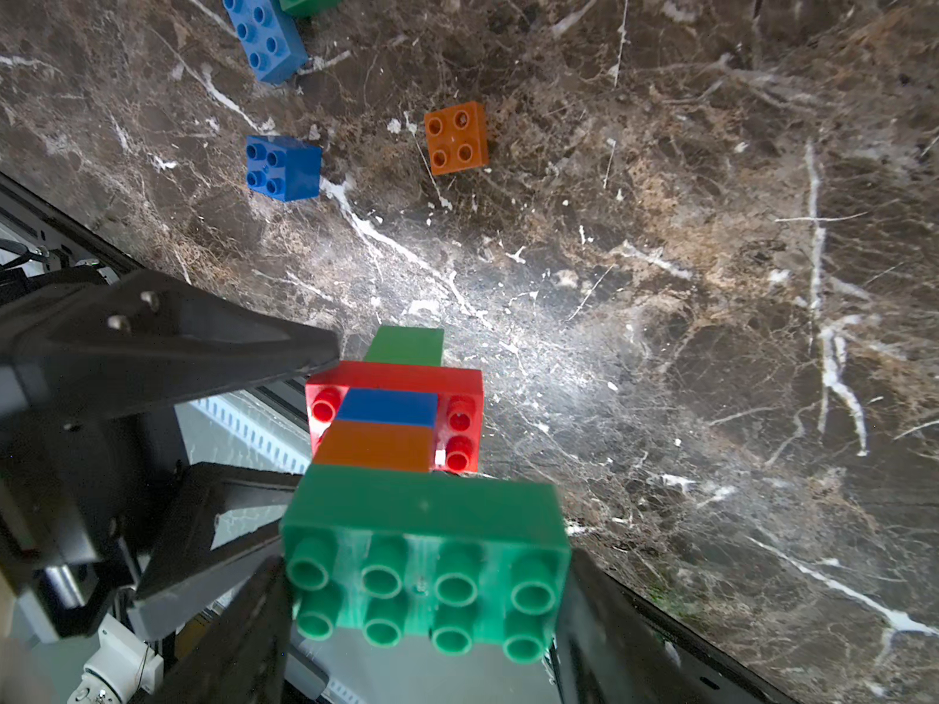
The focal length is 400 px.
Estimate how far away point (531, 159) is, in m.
0.24
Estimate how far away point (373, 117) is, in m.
0.26
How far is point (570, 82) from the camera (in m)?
0.22
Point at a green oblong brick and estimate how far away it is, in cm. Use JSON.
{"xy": [425, 548], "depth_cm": 8.5}
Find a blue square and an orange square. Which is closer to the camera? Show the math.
Blue square: at (284, 169), depth ≈ 25.9 cm
Orange square: at (457, 138), depth ≈ 23.1 cm
Compare the depths: 23.1 < 25.9
Closer: orange square
